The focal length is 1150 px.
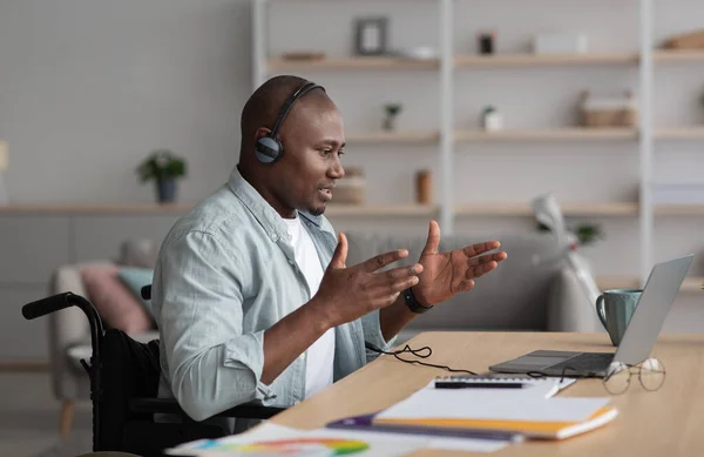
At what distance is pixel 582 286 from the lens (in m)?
4.38

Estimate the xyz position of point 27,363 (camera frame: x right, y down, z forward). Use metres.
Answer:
(-1.81, 0.75, 6.44)

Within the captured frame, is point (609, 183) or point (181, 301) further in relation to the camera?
point (609, 183)

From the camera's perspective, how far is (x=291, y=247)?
2199 millimetres

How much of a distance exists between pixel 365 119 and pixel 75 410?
2.43 metres

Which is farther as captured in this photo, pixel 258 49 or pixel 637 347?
pixel 258 49

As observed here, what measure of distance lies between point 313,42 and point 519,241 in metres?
2.53

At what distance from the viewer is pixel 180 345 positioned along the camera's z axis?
1922 millimetres

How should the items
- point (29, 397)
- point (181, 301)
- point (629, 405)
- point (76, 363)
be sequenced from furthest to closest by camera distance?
point (29, 397)
point (76, 363)
point (181, 301)
point (629, 405)

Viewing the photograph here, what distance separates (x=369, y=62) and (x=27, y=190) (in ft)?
7.48

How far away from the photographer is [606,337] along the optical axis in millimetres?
2428

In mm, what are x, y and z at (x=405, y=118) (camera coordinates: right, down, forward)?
(309, -639, 6691)

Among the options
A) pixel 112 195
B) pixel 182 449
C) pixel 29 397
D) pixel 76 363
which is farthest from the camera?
pixel 112 195

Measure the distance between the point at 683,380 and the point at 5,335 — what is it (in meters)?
5.20

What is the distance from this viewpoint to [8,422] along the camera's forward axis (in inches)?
200

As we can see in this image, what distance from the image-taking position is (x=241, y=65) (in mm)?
6852

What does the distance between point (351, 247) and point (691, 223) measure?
8.58ft

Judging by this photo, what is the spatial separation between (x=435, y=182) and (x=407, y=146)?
27cm

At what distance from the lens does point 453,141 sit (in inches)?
256

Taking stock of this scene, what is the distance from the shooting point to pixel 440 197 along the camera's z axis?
657 centimetres

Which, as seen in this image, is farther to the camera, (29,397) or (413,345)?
(29,397)

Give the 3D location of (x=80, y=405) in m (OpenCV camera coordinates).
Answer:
(-1.27, 0.83, 5.42)

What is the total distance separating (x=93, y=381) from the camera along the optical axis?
6.82 feet
